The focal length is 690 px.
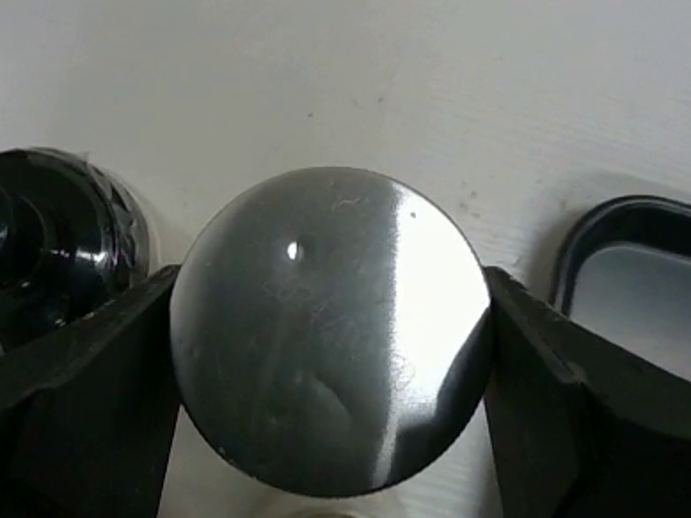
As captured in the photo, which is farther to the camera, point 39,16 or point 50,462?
point 39,16

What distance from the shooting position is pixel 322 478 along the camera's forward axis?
0.115m

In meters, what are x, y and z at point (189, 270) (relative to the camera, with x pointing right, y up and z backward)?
(-0.027, -0.002, -0.123)

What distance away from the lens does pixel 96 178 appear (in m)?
0.186

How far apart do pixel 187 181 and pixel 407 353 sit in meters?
0.201

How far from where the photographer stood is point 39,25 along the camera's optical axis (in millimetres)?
303

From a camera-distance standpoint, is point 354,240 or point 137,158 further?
point 137,158

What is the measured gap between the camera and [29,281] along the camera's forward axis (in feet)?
0.558

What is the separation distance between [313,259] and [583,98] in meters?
0.234

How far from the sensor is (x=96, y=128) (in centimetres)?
29.8

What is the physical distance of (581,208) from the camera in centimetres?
30.3

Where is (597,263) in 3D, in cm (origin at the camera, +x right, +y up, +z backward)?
(10.9, -0.2, -29.8)

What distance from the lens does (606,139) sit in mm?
308

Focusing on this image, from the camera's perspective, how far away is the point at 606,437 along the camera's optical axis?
0.073 meters

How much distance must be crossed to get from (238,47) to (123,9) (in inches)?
2.18

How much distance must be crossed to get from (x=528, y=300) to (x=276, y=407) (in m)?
0.047

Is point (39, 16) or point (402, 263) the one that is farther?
point (39, 16)

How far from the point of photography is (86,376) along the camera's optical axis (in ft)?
0.308

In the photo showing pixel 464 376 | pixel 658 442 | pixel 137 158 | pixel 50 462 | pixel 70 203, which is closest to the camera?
pixel 658 442

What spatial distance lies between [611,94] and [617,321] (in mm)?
104

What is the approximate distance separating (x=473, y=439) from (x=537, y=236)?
9.0 centimetres

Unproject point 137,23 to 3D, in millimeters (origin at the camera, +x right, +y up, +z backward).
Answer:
(-94, 106, -305)

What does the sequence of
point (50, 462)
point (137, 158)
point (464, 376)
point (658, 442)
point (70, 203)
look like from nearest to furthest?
point (658, 442)
point (50, 462)
point (464, 376)
point (70, 203)
point (137, 158)
